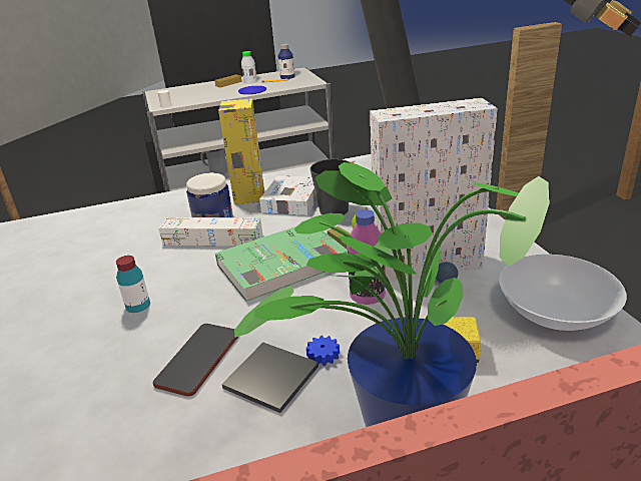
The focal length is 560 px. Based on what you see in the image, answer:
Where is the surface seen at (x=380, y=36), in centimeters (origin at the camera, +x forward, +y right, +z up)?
(117.4, 12.5, 42.7)

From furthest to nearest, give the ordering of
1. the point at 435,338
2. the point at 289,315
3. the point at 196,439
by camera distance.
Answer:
the point at 196,439, the point at 435,338, the point at 289,315

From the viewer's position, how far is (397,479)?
0.807ft

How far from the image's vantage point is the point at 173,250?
1.144m

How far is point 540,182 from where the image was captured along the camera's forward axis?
0.446 meters

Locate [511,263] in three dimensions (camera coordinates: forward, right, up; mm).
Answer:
(414, 141, -17)

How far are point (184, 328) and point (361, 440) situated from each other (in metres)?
0.717

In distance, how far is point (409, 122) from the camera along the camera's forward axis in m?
0.853

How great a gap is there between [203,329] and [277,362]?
153 mm

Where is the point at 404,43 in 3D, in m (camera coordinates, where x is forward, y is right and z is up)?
(1.184, 0.177, 0.416)

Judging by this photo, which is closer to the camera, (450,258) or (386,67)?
(450,258)

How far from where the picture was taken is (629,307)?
204.0 cm

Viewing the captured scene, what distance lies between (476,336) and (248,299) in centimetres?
39.1

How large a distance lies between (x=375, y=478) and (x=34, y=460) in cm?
63.2

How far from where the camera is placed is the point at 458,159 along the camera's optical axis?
89.6cm

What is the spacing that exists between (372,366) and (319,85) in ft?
5.067

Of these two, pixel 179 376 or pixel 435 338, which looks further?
pixel 179 376

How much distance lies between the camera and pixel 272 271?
1001 millimetres

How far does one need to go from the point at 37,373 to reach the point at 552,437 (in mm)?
803

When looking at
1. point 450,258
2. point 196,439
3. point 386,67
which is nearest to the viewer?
point 196,439

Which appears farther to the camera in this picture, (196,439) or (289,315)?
(196,439)

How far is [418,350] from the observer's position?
64.6 cm

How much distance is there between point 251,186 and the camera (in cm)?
128.7
